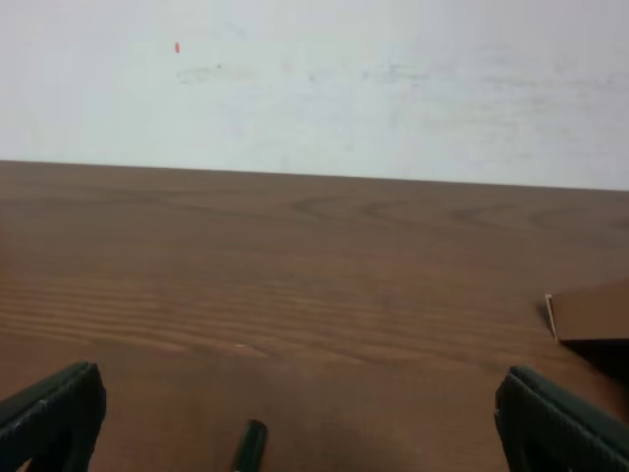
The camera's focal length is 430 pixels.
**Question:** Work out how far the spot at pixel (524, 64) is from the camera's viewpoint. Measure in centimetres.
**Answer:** 51.2 centimetres

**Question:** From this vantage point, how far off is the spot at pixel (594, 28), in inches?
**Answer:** 19.2 inches

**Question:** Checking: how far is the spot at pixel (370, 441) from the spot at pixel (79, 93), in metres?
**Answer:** 0.553 metres

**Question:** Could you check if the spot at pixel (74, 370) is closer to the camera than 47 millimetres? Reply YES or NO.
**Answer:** NO

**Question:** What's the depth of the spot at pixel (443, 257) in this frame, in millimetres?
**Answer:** 450 millimetres

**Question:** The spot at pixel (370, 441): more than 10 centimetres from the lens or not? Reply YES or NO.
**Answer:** YES

